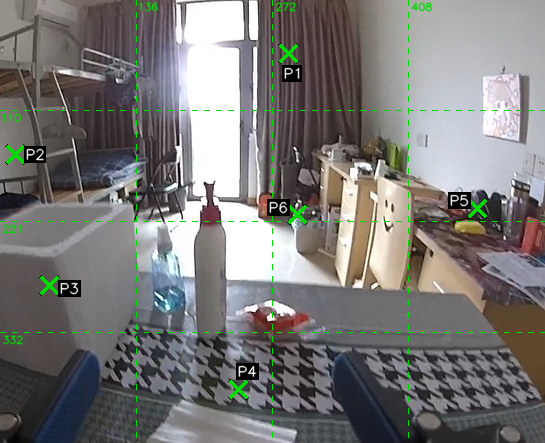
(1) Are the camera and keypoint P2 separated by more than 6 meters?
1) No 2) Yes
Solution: 1
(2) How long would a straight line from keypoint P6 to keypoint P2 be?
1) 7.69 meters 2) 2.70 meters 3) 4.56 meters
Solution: 2
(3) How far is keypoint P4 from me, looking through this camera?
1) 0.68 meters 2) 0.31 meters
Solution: 2
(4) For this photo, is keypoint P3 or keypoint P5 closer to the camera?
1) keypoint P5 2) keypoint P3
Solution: 2
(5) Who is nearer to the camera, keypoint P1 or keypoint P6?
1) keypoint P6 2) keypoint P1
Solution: 1
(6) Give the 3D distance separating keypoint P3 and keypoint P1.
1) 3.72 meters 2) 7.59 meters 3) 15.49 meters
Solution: 1
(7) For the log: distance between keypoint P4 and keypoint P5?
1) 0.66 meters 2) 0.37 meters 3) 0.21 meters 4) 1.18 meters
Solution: 4
